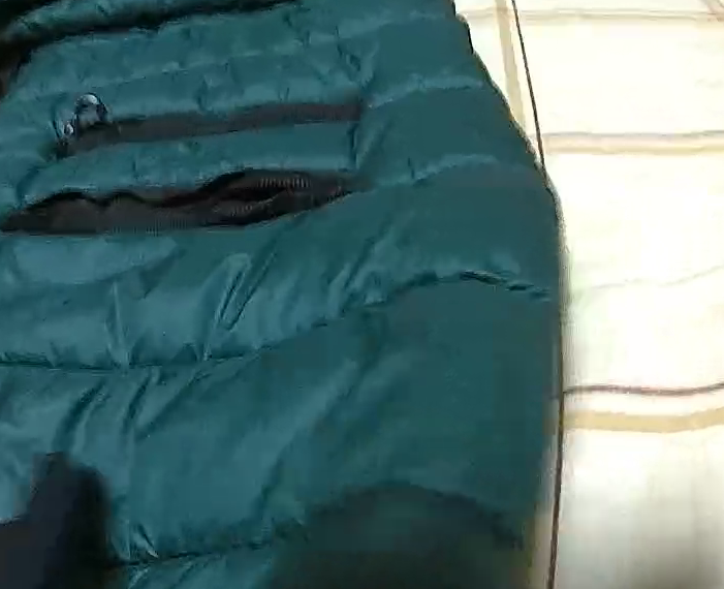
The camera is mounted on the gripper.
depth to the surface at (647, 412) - 5.6 in
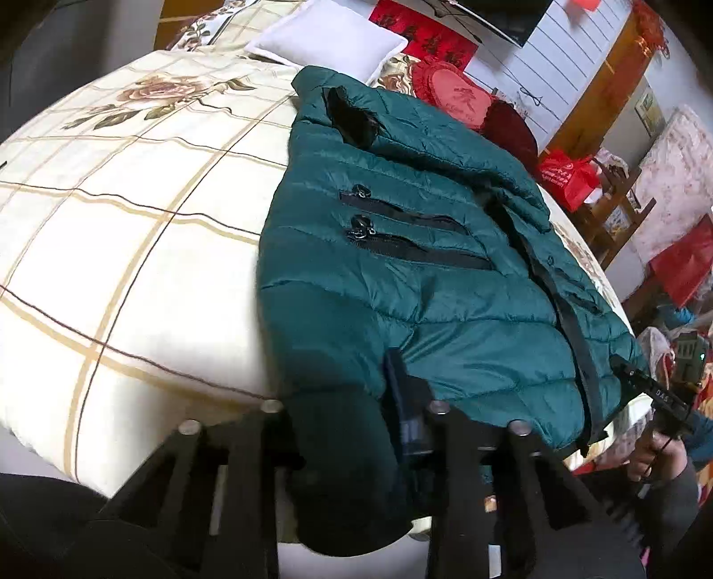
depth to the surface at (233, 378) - 4.1 in
